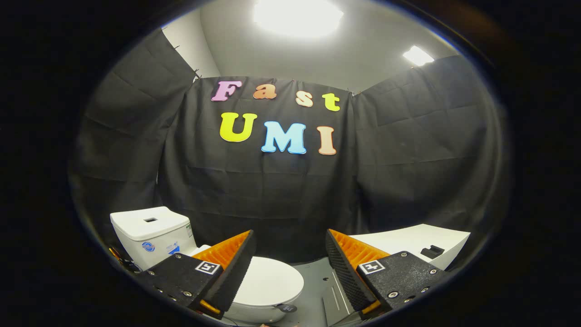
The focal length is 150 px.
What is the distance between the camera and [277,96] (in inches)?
53.07

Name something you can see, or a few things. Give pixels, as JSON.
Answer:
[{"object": "white tank", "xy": [152, 232]}]

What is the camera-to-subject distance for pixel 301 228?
110.4 cm

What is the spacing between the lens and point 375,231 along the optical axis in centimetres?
91.6

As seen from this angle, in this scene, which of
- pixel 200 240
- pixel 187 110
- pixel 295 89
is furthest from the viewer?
pixel 295 89

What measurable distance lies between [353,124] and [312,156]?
62.1 cm

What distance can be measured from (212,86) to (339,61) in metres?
2.190

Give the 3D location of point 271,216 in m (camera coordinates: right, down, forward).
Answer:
(-0.179, 0.407, 1.067)

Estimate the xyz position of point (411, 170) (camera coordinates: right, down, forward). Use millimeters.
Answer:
(772, 7, 764)

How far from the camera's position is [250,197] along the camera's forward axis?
3.500 feet

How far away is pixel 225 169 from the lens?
107.8 cm

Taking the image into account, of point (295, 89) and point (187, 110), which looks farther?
point (295, 89)

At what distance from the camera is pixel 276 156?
3.869 ft

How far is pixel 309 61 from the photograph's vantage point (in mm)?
2061

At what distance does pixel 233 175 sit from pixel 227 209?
0.305 meters

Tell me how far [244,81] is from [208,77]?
0.522 m

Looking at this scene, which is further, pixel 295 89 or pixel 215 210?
pixel 295 89

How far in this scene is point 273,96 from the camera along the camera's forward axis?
1.348 metres
